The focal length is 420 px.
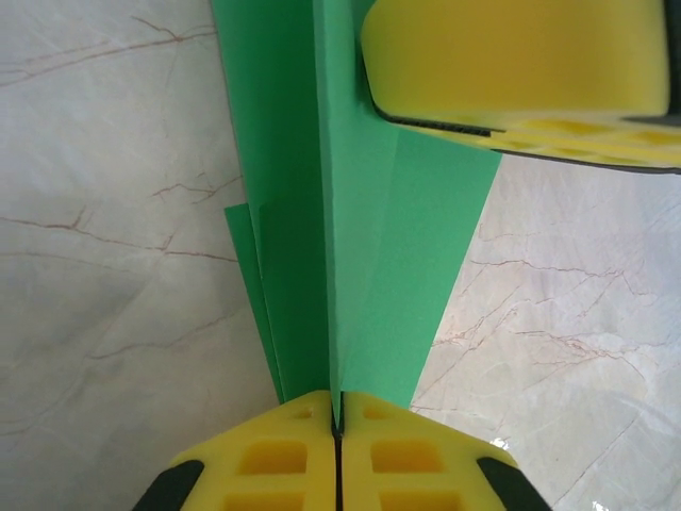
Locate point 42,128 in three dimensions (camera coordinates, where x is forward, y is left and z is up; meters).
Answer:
(0.066, 0.047, 0.021)

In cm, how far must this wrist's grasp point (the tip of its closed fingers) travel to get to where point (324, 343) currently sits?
1.6

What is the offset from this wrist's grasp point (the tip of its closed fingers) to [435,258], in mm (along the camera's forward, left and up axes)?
(23, -27, 35)

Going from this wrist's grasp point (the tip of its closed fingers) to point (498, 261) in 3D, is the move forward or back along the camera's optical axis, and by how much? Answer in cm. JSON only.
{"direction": "forward", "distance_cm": 4.1}

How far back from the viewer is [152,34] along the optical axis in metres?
0.076

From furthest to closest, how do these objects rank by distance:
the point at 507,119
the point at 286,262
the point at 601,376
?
the point at 601,376 > the point at 286,262 > the point at 507,119

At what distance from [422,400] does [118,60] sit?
0.345ft

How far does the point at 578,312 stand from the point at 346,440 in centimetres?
13.4

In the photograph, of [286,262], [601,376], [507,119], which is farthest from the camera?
[601,376]

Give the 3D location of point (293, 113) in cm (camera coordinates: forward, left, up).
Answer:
(8.9, 0.9, 3.1)

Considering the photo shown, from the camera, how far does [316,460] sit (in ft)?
0.203

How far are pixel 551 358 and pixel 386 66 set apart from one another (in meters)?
0.132

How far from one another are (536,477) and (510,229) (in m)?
0.088

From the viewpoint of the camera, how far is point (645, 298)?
200 millimetres

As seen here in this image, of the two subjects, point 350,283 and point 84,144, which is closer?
point 84,144

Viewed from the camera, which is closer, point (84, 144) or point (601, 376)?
point (84, 144)

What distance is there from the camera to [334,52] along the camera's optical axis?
0.243 ft

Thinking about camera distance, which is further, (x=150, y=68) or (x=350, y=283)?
(x=350, y=283)

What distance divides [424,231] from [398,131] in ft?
0.089

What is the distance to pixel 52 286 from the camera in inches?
2.63

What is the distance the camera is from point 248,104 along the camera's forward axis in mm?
85

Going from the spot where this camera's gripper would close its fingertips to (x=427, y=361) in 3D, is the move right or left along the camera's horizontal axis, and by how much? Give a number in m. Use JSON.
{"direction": "right", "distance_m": 0.025}

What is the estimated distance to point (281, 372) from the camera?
0.089m

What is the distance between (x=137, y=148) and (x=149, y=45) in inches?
0.76

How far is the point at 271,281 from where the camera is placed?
88mm

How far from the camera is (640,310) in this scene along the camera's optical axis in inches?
7.74

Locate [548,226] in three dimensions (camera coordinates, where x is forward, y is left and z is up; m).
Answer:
(0.151, -0.078, 0.011)
